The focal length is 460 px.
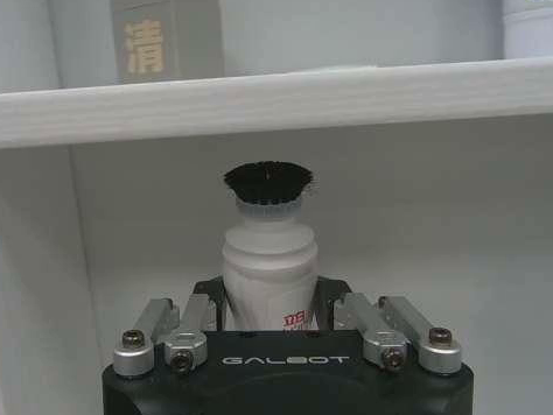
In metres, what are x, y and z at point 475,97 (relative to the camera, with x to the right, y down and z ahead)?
(0.062, -0.035, 0.145)

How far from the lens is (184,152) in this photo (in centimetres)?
23.5

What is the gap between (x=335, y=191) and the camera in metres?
0.24

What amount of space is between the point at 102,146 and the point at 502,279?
0.23 metres

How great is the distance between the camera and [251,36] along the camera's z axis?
0.724 ft

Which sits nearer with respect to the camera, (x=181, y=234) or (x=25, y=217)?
(x=25, y=217)

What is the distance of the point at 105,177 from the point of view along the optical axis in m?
0.23

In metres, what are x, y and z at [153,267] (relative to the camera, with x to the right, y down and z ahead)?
(-0.068, 0.033, 0.249)

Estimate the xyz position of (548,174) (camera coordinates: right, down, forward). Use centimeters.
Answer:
(14.3, -1.8, 24.7)

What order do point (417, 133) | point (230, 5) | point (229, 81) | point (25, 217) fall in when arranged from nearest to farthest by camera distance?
1. point (229, 81)
2. point (25, 217)
3. point (230, 5)
4. point (417, 133)

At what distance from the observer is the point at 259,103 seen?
0.14m

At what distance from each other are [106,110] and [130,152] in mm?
96

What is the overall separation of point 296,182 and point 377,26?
0.329 feet

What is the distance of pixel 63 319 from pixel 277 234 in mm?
114

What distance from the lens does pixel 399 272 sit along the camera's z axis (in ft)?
0.84

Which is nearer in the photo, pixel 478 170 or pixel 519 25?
pixel 519 25

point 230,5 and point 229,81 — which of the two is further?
point 230,5

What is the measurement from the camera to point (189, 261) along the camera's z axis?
0.25m

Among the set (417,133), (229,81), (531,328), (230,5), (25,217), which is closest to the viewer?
(229,81)

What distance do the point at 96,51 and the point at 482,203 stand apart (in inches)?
8.44

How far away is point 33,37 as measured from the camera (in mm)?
194

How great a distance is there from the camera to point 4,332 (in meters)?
0.16

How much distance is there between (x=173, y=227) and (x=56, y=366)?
86 millimetres
